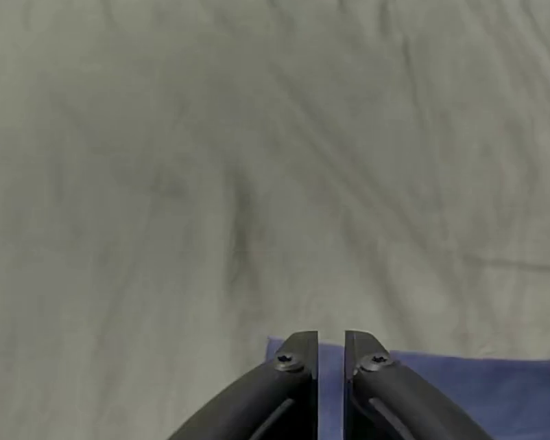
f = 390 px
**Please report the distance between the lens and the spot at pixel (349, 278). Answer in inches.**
about 8.7in

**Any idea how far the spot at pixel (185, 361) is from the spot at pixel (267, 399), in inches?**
about 5.0in

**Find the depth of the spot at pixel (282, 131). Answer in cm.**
about 29.5cm

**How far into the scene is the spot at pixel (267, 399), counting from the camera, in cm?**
about 8.1cm

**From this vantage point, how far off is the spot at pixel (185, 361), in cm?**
about 19.4cm

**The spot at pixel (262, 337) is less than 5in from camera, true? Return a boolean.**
false

